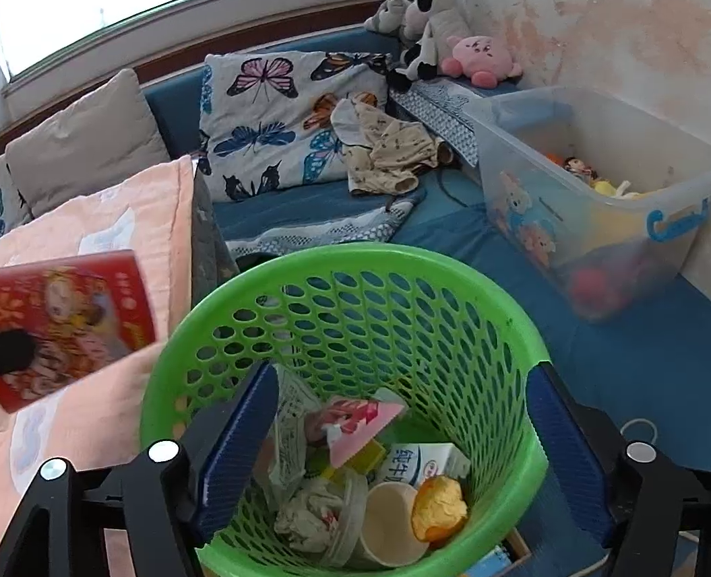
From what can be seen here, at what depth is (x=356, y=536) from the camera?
0.273 meters

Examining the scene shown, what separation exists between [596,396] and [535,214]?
1.007 feet

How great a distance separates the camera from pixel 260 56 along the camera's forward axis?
1.106 metres

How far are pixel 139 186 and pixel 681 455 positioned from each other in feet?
2.799

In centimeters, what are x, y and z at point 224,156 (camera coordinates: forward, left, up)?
(115.1, 39.9, 38.4)

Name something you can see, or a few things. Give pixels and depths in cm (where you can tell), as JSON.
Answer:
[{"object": "green basket", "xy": [507, 324], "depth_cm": 26.5}, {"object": "milk carton", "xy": [422, 462], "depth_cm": 36.0}, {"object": "pink wrapper", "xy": [362, 418], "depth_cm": 33.9}, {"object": "white cup", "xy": [392, 526], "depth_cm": 30.3}, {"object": "clear toy bin", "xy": [601, 202]}]

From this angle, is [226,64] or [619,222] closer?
[619,222]

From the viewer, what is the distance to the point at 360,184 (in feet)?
3.355

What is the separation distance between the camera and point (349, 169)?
1.044 metres

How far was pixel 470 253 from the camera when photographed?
76.0 cm

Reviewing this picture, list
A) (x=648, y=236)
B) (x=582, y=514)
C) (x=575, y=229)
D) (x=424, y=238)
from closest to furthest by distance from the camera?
(x=582, y=514) → (x=648, y=236) → (x=575, y=229) → (x=424, y=238)

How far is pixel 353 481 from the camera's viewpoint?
30.4cm

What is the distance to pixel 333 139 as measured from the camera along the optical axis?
1093mm

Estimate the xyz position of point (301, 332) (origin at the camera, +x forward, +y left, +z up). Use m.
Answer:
(0.375, 0.049, -0.040)

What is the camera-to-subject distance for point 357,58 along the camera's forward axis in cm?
115.2

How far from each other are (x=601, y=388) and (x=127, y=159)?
52.63 inches

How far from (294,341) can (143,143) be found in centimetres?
108.4

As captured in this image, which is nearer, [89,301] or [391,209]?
[89,301]
